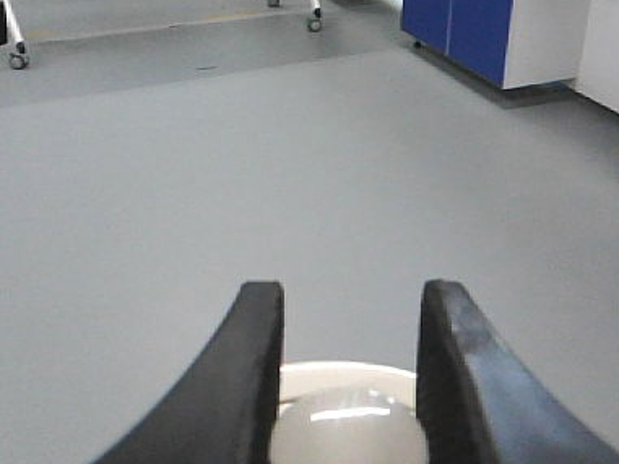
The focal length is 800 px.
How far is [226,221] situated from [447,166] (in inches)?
28.76

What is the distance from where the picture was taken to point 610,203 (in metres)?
2.271

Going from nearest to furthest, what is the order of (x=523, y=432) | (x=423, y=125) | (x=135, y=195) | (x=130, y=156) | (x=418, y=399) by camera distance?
(x=523, y=432) → (x=418, y=399) → (x=135, y=195) → (x=130, y=156) → (x=423, y=125)

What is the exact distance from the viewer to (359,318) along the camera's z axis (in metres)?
1.821

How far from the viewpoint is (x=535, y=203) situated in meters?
2.272

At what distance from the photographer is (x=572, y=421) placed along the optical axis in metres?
0.088

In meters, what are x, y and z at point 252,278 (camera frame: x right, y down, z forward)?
(-0.134, 0.108, 1.943)

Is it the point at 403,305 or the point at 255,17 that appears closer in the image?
the point at 403,305

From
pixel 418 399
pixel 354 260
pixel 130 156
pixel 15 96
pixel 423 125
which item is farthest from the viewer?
pixel 15 96

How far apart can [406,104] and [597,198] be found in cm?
85.9

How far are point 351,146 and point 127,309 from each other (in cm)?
101.7

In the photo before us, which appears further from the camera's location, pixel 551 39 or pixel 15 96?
pixel 15 96

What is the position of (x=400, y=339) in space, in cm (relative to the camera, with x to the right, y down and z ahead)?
(19.6, 23.1, 176.0)

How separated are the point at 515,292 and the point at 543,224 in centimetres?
34.6

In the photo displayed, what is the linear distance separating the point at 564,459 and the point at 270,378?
3.6 cm

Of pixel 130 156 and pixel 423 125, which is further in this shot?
pixel 423 125

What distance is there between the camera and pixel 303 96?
297.0 centimetres

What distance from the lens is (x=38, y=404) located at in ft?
5.289

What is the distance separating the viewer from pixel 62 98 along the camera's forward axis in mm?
2945

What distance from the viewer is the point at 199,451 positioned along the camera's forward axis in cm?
8.1

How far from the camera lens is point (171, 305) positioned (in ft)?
6.127

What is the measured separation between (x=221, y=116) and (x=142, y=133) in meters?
0.292

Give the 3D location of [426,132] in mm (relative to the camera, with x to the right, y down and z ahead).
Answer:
(397, -338, 2701)
